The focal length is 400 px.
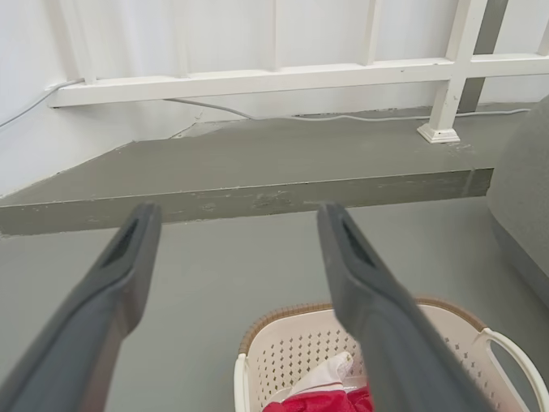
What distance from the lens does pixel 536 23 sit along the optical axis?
1.044 m

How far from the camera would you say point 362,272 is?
0.088 m

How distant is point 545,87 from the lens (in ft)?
3.712

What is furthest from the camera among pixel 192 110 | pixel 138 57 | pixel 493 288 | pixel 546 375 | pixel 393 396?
pixel 192 110

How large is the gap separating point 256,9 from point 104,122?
17.91 inches

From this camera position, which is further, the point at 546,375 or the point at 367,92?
the point at 367,92

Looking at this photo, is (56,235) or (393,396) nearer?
(393,396)

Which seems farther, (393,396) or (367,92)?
(367,92)

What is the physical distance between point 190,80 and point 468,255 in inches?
24.24

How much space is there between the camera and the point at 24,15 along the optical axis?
2.072 feet

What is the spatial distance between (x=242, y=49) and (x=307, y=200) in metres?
0.444

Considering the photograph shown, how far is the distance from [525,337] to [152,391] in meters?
0.539

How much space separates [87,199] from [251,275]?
357 mm

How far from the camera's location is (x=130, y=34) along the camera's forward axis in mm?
823

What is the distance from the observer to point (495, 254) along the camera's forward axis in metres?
0.760

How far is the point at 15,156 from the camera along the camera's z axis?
71.8 centimetres

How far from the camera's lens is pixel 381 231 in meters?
0.802

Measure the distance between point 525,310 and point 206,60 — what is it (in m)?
0.842

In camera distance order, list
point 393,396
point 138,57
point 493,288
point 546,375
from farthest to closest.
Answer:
1. point 138,57
2. point 493,288
3. point 546,375
4. point 393,396

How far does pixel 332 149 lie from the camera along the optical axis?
92.4 cm

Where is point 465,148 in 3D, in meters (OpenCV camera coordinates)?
(0.423, -0.129, 0.930)

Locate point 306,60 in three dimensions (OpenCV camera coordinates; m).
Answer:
(0.082, -0.381, 1.035)

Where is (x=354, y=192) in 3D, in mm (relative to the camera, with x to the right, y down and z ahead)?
(163, -29, 843)
